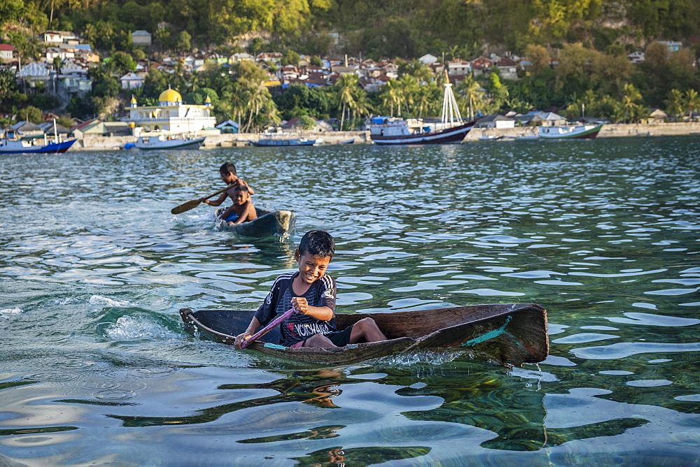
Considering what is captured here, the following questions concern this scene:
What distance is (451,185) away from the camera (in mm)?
25906

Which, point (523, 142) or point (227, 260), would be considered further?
point (523, 142)

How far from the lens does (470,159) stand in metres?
44.6

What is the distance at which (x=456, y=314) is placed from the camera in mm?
6270

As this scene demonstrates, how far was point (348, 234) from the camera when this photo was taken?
48.7 ft

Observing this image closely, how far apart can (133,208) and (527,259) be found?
503 inches

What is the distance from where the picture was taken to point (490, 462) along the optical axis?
4.61 meters

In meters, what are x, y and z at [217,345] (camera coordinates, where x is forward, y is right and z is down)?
(7.20, -1.25, 1.06)

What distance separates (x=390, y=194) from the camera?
23172 millimetres

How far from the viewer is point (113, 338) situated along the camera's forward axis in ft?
25.4

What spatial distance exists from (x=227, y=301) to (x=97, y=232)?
25.0 ft

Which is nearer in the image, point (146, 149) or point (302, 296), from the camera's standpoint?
point (302, 296)

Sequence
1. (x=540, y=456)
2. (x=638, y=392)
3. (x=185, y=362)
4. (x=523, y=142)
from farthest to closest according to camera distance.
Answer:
(x=523, y=142), (x=185, y=362), (x=638, y=392), (x=540, y=456)

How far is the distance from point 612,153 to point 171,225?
35133mm

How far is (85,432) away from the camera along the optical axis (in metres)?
5.14

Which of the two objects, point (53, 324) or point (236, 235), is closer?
point (53, 324)

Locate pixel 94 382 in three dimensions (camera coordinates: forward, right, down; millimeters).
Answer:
(6262, -2094, 1221)

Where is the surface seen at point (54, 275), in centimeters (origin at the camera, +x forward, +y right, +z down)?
(1099, -425, 61)

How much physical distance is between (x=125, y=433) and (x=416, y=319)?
2.59 meters

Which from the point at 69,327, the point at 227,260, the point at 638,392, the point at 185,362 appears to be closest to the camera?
the point at 638,392

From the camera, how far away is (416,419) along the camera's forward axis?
5270 millimetres

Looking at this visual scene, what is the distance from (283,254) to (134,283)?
9.87 feet

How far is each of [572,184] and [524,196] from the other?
13.4ft
